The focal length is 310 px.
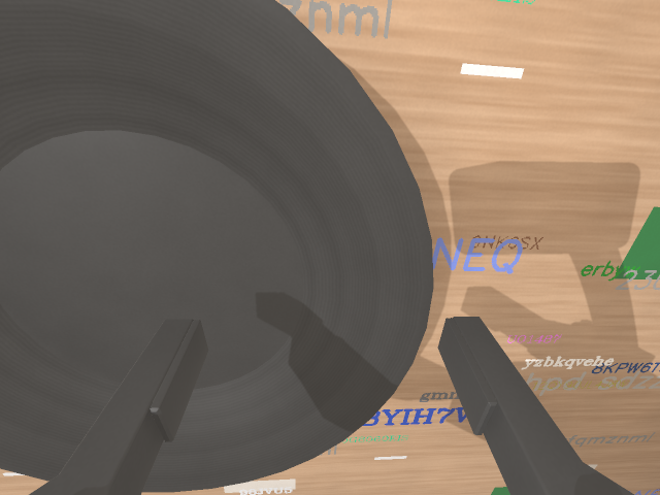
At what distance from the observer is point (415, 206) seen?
0.081 m

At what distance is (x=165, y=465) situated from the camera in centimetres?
13.2

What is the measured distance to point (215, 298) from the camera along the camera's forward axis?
0.368 ft

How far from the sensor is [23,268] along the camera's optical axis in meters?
0.101

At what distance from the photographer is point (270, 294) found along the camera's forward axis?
11.3cm

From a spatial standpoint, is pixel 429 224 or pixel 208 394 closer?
pixel 429 224

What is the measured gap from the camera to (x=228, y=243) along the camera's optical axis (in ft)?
0.337

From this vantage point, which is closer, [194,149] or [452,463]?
[194,149]

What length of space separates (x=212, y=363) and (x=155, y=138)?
88mm

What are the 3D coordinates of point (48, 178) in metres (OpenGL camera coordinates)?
(-0.081, 0.020, -0.089)

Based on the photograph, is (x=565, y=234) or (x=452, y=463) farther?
(x=452, y=463)

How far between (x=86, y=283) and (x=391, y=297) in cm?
10.4

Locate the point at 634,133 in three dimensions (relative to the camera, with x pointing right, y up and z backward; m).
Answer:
(0.099, 0.037, -0.100)

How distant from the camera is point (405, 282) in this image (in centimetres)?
9.5

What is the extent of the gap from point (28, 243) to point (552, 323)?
0.659 feet

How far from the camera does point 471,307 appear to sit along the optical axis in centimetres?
12.9

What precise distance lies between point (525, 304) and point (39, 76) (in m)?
0.174

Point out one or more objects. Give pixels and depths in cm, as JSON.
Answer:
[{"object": "plate", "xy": [201, 222], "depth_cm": 9.9}]
